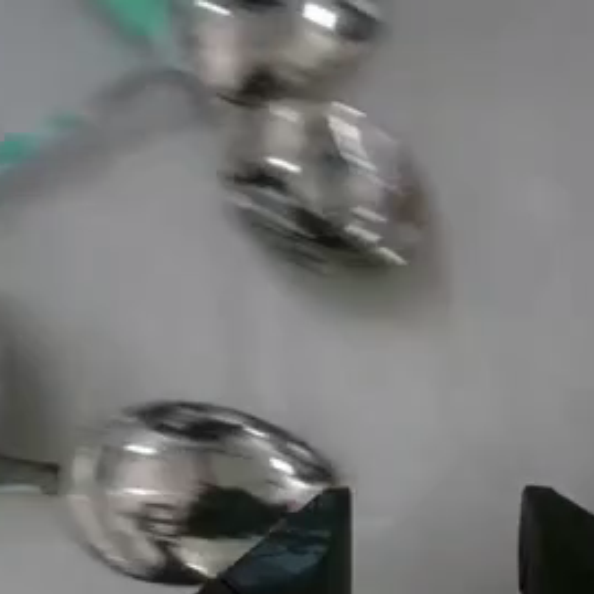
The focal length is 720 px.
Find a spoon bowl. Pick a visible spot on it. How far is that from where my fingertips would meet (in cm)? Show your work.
Where the fingertips would meet: at (429, 528), depth ≈ 11.0 cm
Spoon bowl: at (193, 480), depth ≈ 15.3 cm
Ahead = object depth − fingertip depth = 15.3 − 11.0 = 4.3 cm
Right of the fingertips ≈ -4.7 cm
Down from the fingertips ≈ -0.3 cm
Distance = √(ahead² + right² + down²) = √(4.3² + (-4.7)² + (-0.3)²) = 6.4 cm
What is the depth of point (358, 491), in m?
0.152
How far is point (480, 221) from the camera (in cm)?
15.9
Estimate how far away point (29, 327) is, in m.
0.169
